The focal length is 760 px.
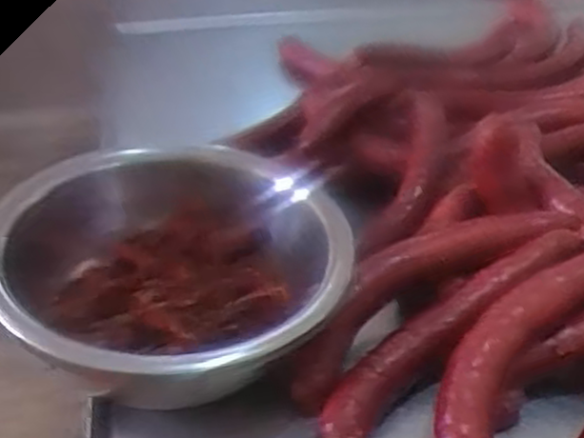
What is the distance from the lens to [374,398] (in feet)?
2.006

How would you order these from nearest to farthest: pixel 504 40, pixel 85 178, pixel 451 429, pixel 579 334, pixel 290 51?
1. pixel 451 429
2. pixel 579 334
3. pixel 85 178
4. pixel 290 51
5. pixel 504 40

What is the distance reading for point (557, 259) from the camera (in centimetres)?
67.9

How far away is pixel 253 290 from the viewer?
0.691 meters

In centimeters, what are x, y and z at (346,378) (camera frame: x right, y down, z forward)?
(4.4, 12.9, 61.6)

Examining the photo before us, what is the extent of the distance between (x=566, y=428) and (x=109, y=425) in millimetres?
382

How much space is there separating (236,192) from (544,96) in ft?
1.540

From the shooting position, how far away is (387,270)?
27.04 inches

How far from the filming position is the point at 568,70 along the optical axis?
120.0 centimetres

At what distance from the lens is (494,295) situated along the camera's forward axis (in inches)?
25.78

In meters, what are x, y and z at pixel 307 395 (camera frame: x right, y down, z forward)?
(0.013, 0.148, 0.641)

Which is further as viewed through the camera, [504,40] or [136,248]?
[504,40]

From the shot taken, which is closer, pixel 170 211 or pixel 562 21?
pixel 170 211

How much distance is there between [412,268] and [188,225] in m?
0.217

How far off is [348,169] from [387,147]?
0.208 feet

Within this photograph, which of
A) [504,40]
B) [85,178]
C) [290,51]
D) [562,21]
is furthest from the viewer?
[562,21]

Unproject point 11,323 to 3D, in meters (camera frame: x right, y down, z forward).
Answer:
(-0.194, 0.072, 0.538)

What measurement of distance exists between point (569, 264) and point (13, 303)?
1.481 feet

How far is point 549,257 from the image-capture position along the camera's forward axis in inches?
26.76

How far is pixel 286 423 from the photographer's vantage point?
0.620m

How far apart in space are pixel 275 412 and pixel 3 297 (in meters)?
0.228

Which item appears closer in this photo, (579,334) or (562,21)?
(579,334)

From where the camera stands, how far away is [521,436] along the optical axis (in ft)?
2.045
